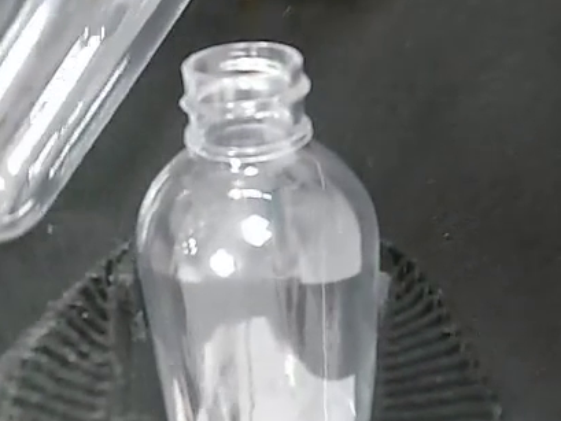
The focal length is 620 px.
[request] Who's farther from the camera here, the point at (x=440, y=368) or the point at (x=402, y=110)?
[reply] point at (x=402, y=110)
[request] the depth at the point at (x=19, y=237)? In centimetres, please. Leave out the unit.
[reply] 20.1
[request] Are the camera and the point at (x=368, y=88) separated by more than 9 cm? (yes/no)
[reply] Yes.
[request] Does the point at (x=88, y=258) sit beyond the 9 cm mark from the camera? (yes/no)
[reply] Yes.
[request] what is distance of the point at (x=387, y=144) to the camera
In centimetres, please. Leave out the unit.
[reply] 21.1
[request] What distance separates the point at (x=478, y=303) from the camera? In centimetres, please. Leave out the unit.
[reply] 22.9
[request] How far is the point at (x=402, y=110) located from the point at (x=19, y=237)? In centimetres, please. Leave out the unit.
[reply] 13.4
